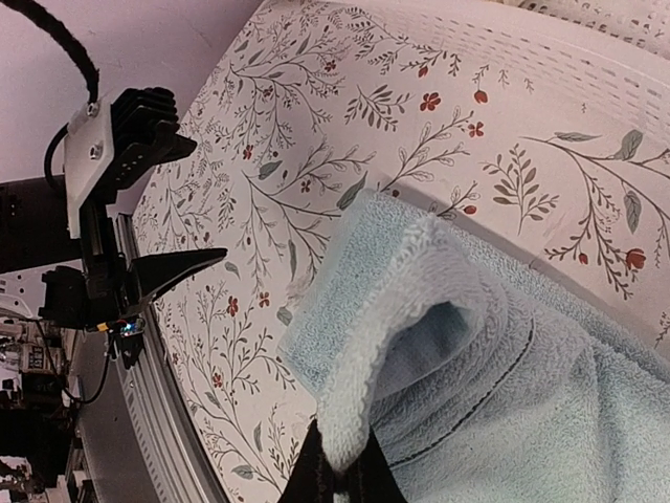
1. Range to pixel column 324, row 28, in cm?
33.9 cm.
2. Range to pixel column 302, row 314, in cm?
26.2 cm.
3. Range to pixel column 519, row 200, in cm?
18.9 cm.
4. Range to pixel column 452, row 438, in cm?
14.5 cm.
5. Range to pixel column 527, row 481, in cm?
13.1 cm.
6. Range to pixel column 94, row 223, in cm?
17.5 cm.
